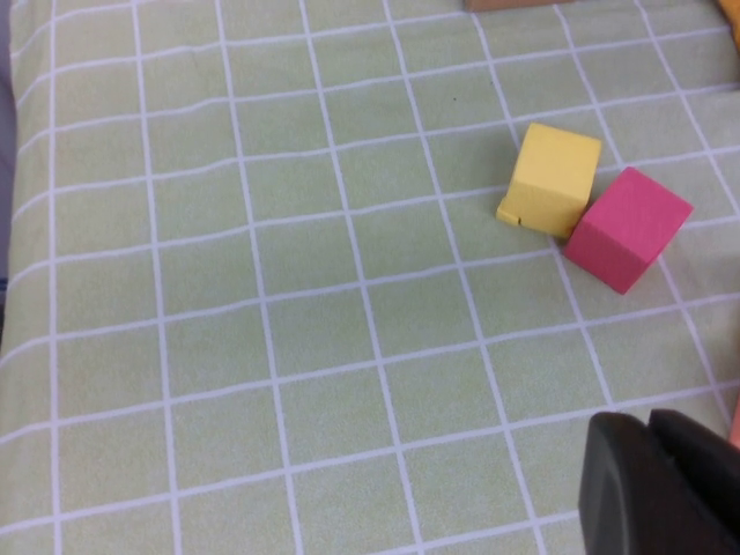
what depth is the checked cloth at x=290, y=290 at
Use a full sentence.
=> In camera coordinates, the checked cloth at x=290, y=290 has a depth of 0.341 m.
Please determine how far apart the checked cloth at x=290, y=290 and the spot at x=424, y=90 are. Use a full sentence.
=> Taking depth into account, the checked cloth at x=290, y=290 and the spot at x=424, y=90 are 0.143 m apart.
So how far away from us is the spot at x=161, y=509 in this picture? Use a full sentence.
=> The distance from the camera to the spot at x=161, y=509 is 0.298 m.
Order the spot at x=461, y=481 and the spot at x=424, y=90 by distance to the camera: which is closest? Use a full sentence.
=> Of the spot at x=461, y=481 and the spot at x=424, y=90, nearest the camera position is the spot at x=461, y=481.
Let me know the depth of the spot at x=124, y=288. Use a full sentence.
=> The spot at x=124, y=288 appears at a camera distance of 0.343 m.
